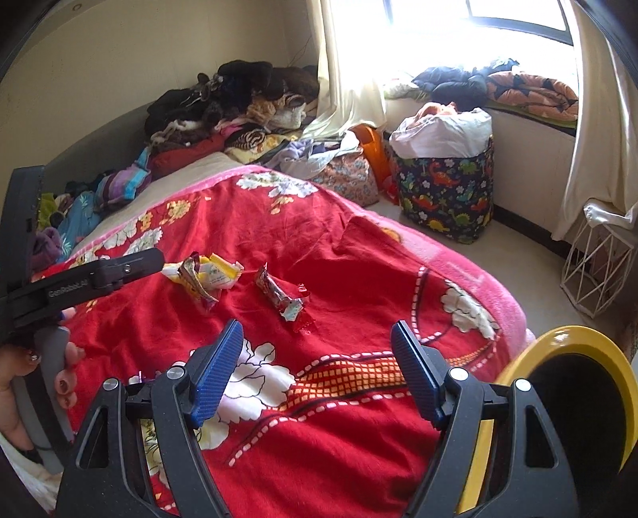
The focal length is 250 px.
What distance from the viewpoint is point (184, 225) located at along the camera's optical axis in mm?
451

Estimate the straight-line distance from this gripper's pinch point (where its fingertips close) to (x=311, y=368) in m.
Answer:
0.080

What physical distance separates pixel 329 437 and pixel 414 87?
1.714 meters

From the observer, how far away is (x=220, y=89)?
1264 mm

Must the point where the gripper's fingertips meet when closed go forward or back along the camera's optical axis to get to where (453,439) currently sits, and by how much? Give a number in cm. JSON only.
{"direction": "back", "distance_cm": 8.4}

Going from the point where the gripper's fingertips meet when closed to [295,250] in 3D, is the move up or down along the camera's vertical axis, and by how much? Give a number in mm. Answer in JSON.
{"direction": "up", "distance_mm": 51}

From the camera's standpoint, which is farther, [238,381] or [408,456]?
[238,381]

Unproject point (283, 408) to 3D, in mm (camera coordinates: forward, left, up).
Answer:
(167, 27, -116)

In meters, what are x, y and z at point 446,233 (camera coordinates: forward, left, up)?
(1.069, -0.622, 0.139)

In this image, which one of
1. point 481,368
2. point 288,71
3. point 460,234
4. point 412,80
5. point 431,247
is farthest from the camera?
point 288,71

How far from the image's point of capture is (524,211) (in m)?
0.957

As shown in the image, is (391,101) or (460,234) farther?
(391,101)

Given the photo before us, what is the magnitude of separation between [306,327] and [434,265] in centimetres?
16.6

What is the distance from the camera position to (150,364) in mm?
186

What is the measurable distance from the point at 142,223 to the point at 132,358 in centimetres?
41.2

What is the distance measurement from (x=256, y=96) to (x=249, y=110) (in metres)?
0.120

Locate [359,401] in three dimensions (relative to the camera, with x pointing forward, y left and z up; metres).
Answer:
(0.163, -0.032, -0.107)

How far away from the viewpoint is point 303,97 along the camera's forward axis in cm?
142.4

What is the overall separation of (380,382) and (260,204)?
377 millimetres

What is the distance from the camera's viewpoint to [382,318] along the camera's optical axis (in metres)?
0.227

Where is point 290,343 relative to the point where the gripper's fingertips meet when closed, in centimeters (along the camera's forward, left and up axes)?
(8.1, 2.5, -3.7)

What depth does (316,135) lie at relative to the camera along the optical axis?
4.648 feet

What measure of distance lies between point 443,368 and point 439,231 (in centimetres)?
116.4

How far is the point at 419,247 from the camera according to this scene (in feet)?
0.994

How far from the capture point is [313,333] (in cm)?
22.2

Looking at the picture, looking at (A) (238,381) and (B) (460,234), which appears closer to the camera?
(A) (238,381)

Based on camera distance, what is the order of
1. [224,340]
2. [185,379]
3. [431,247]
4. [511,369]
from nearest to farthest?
[185,379] → [224,340] → [511,369] → [431,247]
